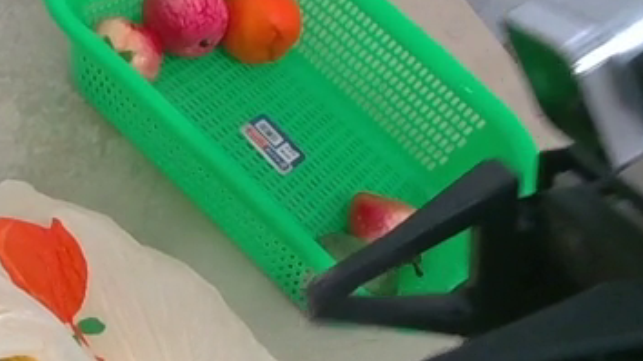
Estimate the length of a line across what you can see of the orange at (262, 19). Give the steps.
Physical size: about 6.2 cm
Edge pixels: (229, 19), (300, 19)
Size in the image = 300 - 229 = 71 px
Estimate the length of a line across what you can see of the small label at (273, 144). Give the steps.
Physical size: about 5.4 cm
Edge pixels: (251, 121), (295, 166)
Size in the image = sqrt((295 - 251)^2 + (166 - 121)^2) = 63 px
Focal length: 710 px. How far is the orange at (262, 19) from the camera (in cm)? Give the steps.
Distance = focal length * physical size / size in the image = 710 * 6.2 / 71 = 62.0 cm
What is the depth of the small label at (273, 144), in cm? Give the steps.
Distance = focal length * physical size / size in the image = 710 * 5.4 / 63 = 60.9 cm
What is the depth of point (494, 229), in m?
0.23
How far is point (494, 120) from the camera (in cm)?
59.0
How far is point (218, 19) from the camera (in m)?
0.58
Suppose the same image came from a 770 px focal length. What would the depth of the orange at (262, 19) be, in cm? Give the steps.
Distance = focal length * physical size / size in the image = 770 * 6.2 / 71 = 67.2 cm
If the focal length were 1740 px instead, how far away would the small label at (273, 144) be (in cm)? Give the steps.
Distance = focal length * physical size / size in the image = 1740 * 5.4 / 63 = 149.1 cm
